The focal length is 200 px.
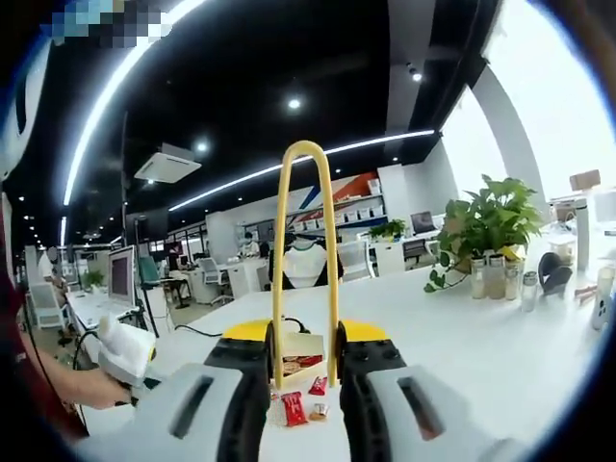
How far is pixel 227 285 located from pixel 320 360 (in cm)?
401.0

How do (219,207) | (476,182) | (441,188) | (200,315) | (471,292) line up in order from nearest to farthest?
1. (471,292)
2. (476,182)
3. (200,315)
4. (441,188)
5. (219,207)

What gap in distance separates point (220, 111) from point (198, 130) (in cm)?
53.8

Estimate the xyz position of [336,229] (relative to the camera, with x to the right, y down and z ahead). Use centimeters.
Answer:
(77.4, -0.1, 500.8)

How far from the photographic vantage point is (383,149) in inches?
166.04

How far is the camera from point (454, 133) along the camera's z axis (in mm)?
2558

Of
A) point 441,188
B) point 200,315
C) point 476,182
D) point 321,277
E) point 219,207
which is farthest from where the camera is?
point 219,207

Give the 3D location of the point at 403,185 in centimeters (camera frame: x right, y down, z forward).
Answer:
(247.1, -111.2, 458.3)

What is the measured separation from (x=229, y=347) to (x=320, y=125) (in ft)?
11.833

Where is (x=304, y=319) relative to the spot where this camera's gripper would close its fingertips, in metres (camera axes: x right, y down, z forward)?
(-0.013, 0.257, 0.533)

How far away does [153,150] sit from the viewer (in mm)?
2214

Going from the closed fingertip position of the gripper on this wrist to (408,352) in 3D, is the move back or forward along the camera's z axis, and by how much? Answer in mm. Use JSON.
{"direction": "forward", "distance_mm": 197}

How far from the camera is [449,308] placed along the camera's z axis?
1.444 feet

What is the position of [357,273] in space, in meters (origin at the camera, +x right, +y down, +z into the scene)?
(0.646, 0.547, 2.409)

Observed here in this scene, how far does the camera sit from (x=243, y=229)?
17.861 ft

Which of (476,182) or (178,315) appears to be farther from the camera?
(178,315)

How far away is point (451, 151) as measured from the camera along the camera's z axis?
289.7 centimetres

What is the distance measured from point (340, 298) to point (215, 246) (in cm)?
520.6

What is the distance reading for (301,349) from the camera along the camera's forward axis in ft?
1.437

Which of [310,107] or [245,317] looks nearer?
[245,317]

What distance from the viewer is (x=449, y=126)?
2.673 m

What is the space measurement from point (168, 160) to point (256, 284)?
8.623 feet

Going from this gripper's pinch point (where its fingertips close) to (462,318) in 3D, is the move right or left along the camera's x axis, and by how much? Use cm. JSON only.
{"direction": "right", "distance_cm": 38.5}

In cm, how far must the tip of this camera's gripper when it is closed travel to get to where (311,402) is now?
26.3

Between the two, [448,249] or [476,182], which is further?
[476,182]

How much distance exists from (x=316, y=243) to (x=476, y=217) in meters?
0.968

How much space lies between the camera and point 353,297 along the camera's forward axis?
2.582 ft
